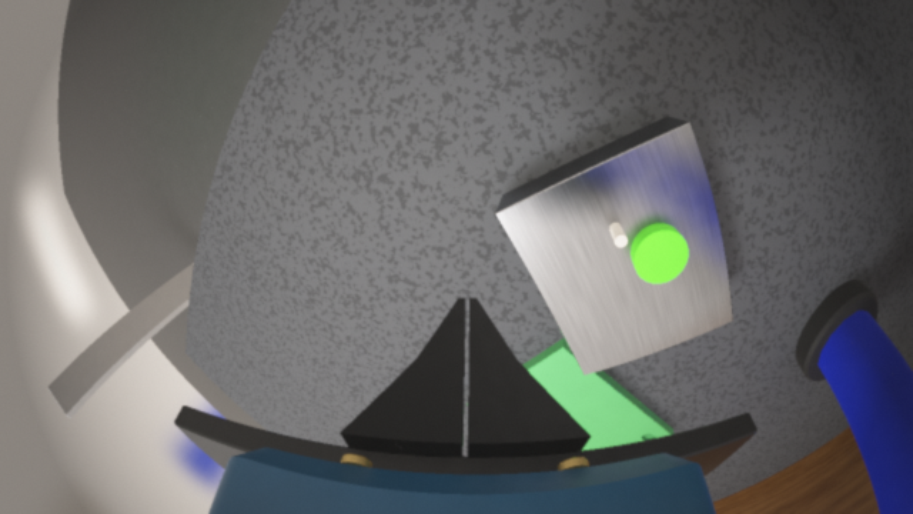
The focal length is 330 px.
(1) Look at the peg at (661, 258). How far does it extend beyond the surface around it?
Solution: 0.8 centimetres.
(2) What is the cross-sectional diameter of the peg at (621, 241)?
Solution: 0.5 centimetres.
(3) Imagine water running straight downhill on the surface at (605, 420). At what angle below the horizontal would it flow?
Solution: 0°.
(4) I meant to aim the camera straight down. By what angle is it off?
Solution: 32°.
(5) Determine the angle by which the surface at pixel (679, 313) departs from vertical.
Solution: 90°.
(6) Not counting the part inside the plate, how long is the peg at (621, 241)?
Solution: 1.3 centimetres.
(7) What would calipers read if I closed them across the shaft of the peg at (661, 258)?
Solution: 2.6 centimetres.
